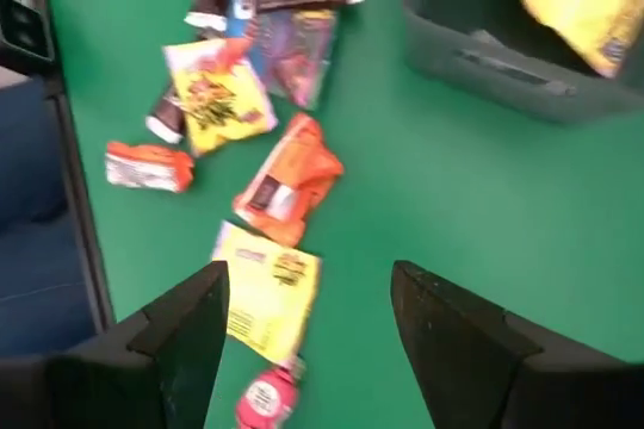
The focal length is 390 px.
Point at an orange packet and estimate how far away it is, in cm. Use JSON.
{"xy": [285, 184], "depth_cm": 25.3}
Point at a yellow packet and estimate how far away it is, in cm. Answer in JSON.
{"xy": [270, 286], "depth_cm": 26.4}
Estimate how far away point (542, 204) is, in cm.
22.9
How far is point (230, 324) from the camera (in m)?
0.27
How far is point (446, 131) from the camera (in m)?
0.24
